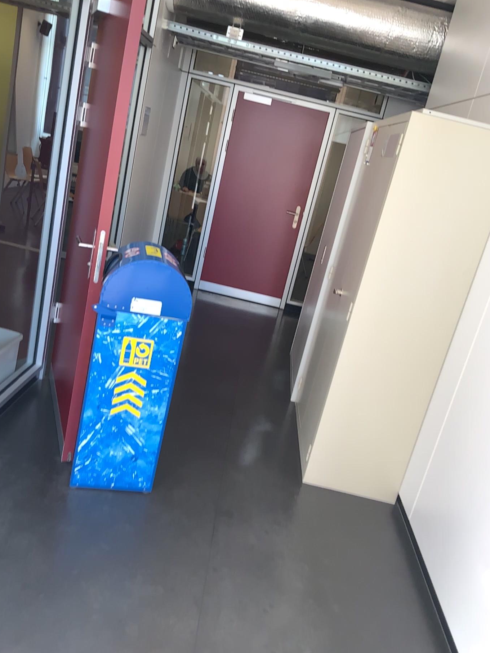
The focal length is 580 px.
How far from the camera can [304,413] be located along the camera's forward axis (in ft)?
11.7

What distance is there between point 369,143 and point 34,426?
2334mm

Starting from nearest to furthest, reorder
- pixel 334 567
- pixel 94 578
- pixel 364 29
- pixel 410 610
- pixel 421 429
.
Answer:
1. pixel 94 578
2. pixel 410 610
3. pixel 334 567
4. pixel 421 429
5. pixel 364 29

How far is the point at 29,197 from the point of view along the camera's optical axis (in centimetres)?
309

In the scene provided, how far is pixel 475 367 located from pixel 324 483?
3.46 ft

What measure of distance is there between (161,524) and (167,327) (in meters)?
0.85

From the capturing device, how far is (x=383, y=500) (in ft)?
10.1

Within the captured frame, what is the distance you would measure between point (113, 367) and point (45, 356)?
1175 millimetres

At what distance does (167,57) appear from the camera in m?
4.87

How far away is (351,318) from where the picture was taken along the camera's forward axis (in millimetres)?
2829

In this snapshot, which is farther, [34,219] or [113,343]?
[34,219]

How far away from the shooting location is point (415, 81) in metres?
4.48

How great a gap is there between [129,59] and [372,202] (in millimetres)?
1299

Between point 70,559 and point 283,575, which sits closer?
point 70,559

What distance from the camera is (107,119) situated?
7.64 feet

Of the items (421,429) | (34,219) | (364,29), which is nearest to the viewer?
(421,429)

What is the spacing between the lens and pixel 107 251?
7.96 feet

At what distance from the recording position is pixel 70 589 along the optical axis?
2043 millimetres

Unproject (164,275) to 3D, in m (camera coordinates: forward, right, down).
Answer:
(2.37, -0.33, -0.21)

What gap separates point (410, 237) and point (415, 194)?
20cm

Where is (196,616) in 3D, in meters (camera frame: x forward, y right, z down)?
(2.05, -0.17, 1.02)

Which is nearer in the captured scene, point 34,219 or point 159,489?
point 159,489

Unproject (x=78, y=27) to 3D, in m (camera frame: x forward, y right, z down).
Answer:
(2.90, -0.84, -1.51)
